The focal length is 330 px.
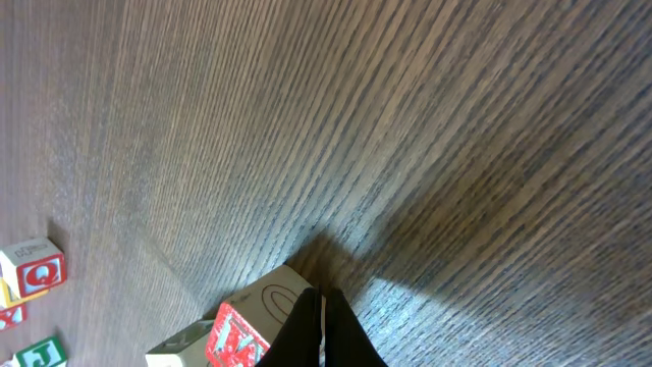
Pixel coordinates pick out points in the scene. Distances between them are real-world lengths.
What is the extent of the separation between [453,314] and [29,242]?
1.021 feet

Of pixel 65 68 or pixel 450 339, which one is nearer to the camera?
pixel 450 339

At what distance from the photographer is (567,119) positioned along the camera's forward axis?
7.2cm

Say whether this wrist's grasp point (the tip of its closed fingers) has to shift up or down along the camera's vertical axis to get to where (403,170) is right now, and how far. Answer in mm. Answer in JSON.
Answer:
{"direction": "up", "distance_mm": 38}

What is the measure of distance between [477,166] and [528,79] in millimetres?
23

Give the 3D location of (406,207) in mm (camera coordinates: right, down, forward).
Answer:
(24, 7, 96)

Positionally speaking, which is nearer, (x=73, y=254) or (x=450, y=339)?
(x=450, y=339)

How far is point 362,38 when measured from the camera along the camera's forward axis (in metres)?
0.09

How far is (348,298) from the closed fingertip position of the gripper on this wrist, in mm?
22

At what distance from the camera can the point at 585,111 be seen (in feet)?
0.23

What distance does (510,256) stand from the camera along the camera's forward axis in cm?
8.4

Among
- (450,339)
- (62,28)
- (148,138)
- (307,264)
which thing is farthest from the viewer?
(62,28)

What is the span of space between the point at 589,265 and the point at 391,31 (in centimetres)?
7.5

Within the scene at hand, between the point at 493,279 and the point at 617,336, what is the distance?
0.03 meters

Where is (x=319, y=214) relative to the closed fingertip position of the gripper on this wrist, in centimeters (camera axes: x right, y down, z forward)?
(-0.1, -2.4, 1.9)

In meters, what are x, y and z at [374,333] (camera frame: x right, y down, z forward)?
(0.017, 0.051, 0.112)

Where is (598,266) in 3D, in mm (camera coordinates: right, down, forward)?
(63, 19, 74)

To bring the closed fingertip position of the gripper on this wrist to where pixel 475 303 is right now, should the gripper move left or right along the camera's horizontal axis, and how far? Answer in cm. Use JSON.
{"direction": "right", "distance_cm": 4.3}

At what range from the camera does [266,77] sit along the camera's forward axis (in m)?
0.11

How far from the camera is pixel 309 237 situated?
0.12m

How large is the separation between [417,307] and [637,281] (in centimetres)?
5.2

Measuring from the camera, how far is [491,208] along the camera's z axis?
8.4 centimetres

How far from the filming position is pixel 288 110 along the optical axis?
0.11 m

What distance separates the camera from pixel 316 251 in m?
0.12

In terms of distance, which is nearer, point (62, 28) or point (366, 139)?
point (366, 139)

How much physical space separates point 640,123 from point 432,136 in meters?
0.04

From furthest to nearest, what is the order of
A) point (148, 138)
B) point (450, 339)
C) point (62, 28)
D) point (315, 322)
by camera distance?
1. point (62, 28)
2. point (148, 138)
3. point (450, 339)
4. point (315, 322)
